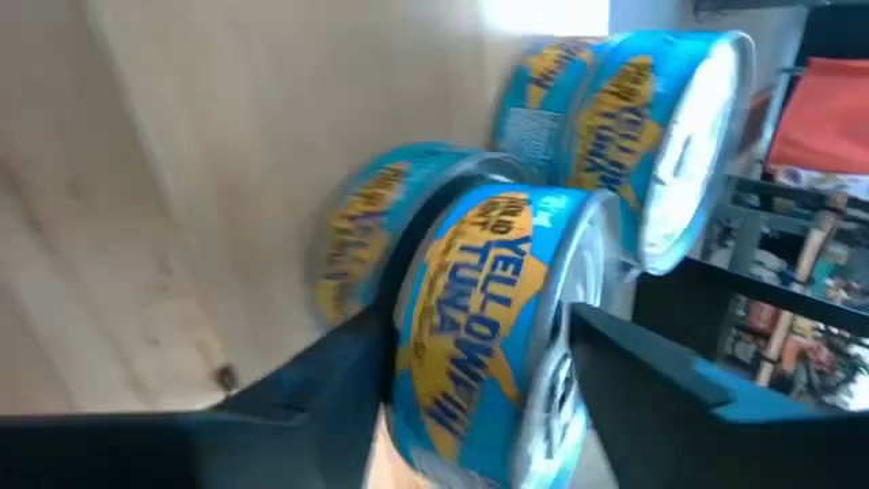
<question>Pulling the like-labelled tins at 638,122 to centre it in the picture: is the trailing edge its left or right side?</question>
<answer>right</answer>
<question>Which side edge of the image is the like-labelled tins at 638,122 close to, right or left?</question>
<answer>right</answer>
